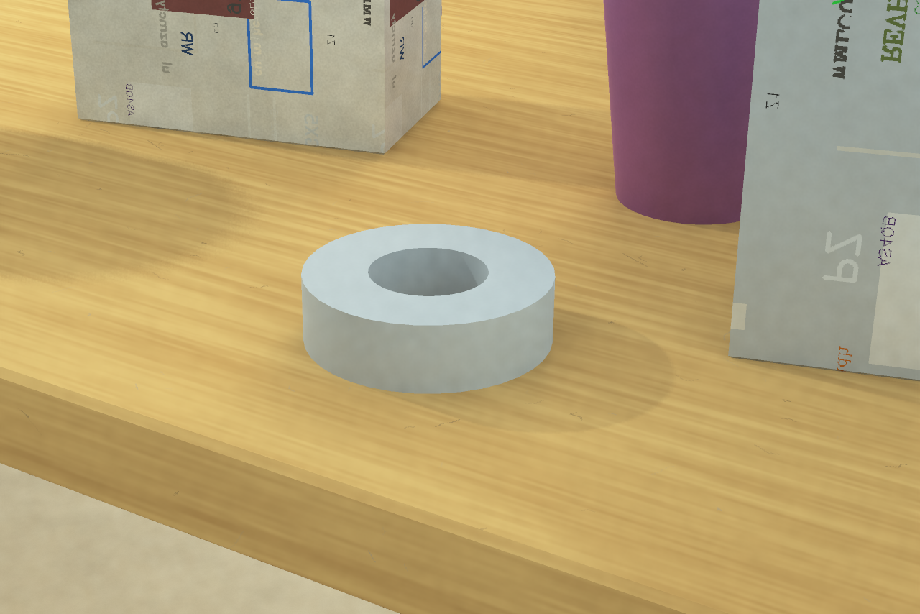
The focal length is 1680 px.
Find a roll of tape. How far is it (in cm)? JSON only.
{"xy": [428, 328], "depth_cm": 41.6}
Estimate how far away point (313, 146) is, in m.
0.592
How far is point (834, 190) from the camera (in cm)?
41.8
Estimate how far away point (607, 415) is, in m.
0.415
